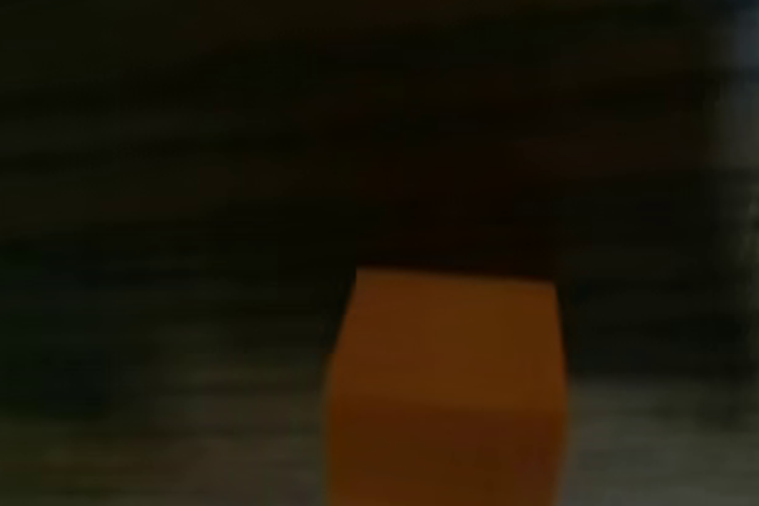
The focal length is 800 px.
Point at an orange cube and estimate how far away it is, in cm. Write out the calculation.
Location: (445, 369)
Edge pixels: (328, 412), (566, 425)
Size in the image = √((566 - 328)² + (425 - 412)²) = 238 px
Real size ≈ 2.4 cm
Depth = focal length · real size / size in the image = 800 · 2.4 / 238 = 8.1 cm
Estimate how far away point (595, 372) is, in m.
0.110
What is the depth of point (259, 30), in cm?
8.6
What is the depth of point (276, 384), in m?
0.111
